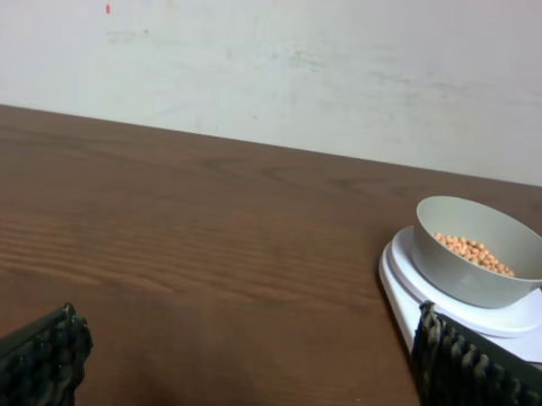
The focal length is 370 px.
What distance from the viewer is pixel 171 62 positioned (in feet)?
1.794

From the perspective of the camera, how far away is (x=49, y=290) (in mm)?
285

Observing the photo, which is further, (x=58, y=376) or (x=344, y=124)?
(x=344, y=124)

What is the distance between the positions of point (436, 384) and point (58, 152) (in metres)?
0.501

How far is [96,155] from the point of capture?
1.567ft

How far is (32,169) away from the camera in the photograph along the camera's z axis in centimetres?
42.0

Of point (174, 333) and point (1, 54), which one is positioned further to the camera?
point (1, 54)

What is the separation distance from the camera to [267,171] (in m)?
0.531

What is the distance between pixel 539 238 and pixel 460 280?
103 mm

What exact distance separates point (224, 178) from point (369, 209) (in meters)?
0.200

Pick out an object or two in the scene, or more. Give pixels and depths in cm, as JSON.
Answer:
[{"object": "bowl", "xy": [478, 281], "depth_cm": 29.5}]

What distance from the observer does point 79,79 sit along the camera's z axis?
0.551 metres

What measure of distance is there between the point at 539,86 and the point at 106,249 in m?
0.679

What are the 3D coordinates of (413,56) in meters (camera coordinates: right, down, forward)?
(0.216, -0.222, 0.564)

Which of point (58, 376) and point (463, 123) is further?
point (463, 123)

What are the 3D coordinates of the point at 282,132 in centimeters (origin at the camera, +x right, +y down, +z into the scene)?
(1.9, -11.8, 61.6)

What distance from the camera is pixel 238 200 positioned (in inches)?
17.90

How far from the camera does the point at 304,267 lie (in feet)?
1.221
